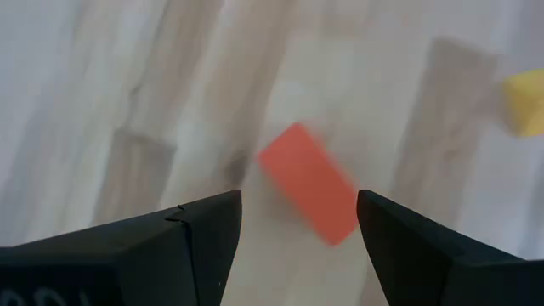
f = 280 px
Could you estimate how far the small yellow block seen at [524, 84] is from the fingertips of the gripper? 17.2 cm
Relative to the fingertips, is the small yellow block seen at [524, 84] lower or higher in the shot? higher
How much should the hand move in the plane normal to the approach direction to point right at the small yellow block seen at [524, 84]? 14.7 cm to the right and 3.9 cm up
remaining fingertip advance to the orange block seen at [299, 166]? 3.1 cm
